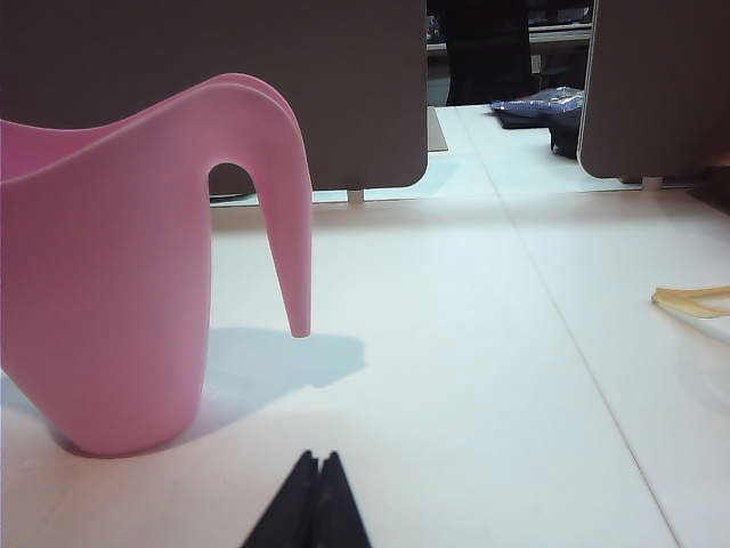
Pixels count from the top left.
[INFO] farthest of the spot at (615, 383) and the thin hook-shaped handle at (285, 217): The spot at (615, 383)
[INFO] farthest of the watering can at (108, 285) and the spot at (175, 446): The spot at (175, 446)
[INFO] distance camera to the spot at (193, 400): 35 cm
